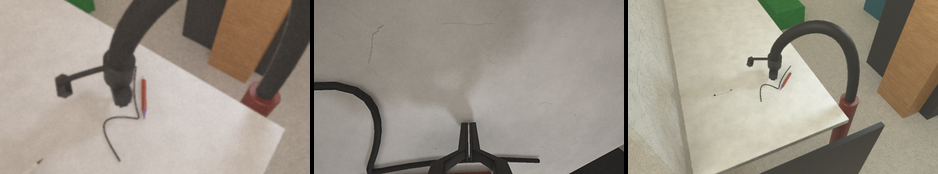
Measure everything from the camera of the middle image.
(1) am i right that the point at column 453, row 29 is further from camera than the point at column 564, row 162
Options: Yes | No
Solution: No
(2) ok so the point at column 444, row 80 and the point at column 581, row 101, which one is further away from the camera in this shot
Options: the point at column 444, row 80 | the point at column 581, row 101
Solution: the point at column 581, row 101
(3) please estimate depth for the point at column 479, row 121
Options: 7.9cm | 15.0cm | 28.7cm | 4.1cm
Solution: 15.0cm
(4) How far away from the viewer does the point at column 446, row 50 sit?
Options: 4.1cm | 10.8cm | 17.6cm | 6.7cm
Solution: 10.8cm
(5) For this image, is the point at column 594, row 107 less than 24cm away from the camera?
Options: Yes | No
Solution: Yes
